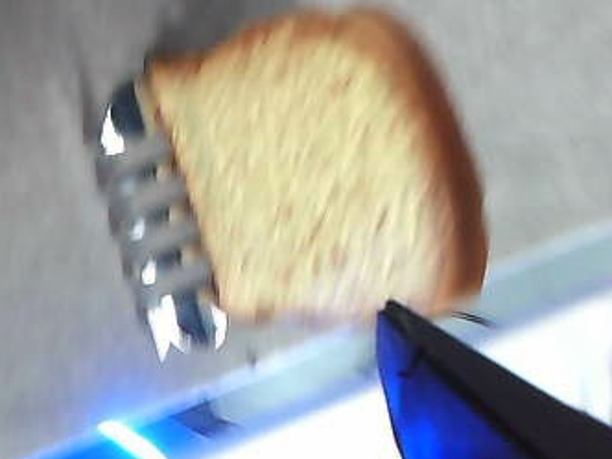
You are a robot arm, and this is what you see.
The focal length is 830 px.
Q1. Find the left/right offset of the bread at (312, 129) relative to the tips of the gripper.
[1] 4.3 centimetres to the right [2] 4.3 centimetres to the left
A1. 1

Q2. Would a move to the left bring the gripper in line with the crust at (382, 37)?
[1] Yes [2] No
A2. 2

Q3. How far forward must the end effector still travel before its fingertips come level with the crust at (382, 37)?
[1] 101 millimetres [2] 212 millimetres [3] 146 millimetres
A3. 3

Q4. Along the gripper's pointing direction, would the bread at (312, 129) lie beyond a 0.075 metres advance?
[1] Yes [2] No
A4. 1

